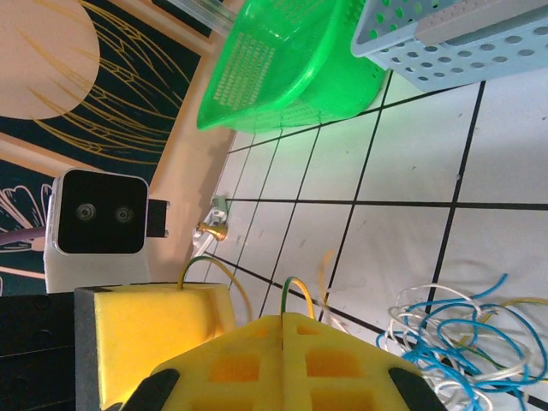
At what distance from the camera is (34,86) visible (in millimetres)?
592

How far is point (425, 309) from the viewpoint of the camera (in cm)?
22.5

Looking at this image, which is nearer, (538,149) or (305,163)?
(538,149)

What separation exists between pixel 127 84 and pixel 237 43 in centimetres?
24.2

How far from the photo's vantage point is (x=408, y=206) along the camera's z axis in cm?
26.6

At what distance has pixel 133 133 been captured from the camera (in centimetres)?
67.3

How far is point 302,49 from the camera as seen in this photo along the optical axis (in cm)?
53.6

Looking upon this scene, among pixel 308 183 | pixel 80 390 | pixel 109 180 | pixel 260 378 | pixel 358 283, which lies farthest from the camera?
pixel 308 183

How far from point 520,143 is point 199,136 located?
24.59 inches

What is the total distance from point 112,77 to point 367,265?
2.025 ft

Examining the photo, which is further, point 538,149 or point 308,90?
point 308,90

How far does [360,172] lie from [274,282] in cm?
15.8

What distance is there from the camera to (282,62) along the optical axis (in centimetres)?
58.8

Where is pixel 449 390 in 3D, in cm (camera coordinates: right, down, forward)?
(10.3, 10.6, 19.6)

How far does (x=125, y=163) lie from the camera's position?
668mm

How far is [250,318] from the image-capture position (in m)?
0.40

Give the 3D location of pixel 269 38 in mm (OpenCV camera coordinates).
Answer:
(-8, -306, 603)
